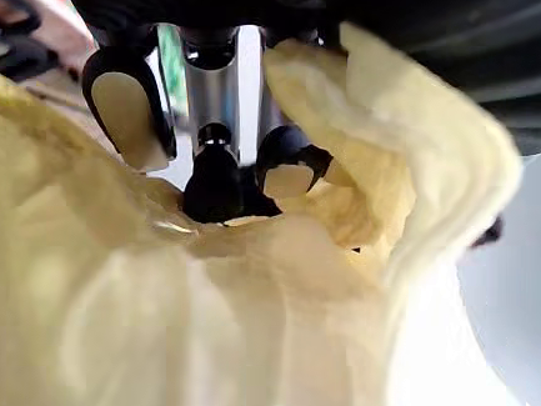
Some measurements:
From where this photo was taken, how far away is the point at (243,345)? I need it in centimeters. It's roughly 7.8cm from the lens.
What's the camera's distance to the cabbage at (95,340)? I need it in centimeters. Looks like 7.4cm.
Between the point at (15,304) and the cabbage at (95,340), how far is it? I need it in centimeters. Roughly 1.8cm in a straight line.
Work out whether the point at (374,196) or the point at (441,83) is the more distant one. Looks like the point at (374,196).
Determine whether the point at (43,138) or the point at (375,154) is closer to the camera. The point at (375,154) is closest.
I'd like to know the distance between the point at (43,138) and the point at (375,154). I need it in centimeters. The distance is about 8.6cm.
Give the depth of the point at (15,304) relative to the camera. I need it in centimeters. Approximately 7.4cm.
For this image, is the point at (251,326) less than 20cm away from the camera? yep
